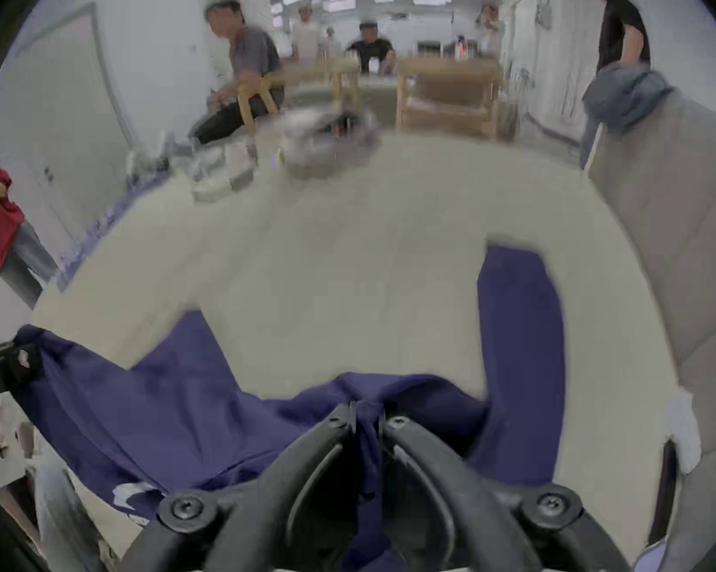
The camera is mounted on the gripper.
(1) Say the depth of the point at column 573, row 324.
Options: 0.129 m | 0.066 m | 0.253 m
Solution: 0.253 m
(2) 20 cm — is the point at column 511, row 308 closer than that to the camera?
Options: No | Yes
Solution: No
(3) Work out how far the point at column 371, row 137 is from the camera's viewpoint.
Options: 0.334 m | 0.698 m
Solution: 0.698 m
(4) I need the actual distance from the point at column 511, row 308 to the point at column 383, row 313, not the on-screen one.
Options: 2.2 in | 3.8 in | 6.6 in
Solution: 6.6 in
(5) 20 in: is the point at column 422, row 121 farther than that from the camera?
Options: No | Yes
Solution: Yes
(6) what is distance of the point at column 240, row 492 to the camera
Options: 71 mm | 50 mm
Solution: 50 mm
